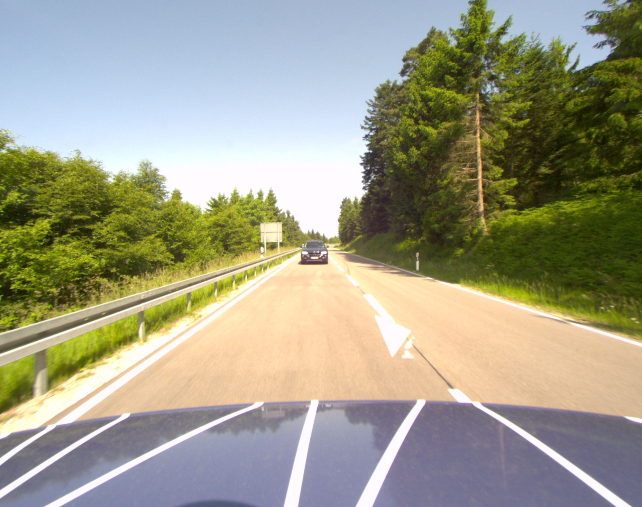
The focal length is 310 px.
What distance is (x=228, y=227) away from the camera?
33792 mm

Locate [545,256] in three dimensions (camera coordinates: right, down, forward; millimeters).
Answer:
(8180, 96, 11672)

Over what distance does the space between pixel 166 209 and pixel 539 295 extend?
817 inches

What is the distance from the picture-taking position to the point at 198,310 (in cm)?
789

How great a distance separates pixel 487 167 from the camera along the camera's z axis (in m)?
18.2

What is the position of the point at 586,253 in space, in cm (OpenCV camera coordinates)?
(840, -1, 1013)

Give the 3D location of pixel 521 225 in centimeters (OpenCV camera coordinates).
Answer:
(976, -138, 1554)

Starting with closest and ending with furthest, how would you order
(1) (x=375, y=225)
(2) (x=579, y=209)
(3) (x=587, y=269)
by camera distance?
(3) (x=587, y=269) → (2) (x=579, y=209) → (1) (x=375, y=225)

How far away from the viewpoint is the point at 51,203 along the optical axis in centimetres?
1167

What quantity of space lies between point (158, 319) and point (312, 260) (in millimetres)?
15863

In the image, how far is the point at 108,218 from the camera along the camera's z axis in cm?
1385

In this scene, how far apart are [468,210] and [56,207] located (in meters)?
18.7

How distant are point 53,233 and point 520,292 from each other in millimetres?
18183

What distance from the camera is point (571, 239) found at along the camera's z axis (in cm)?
1165

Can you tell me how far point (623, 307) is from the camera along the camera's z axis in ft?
24.9

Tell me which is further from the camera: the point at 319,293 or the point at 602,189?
the point at 602,189

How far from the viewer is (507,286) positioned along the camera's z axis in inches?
479

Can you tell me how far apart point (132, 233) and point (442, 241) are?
1798 centimetres

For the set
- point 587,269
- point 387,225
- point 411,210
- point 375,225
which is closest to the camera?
point 587,269

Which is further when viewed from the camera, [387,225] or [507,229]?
[387,225]

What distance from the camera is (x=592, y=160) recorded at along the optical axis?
50.1 ft

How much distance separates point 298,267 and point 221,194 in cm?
4639
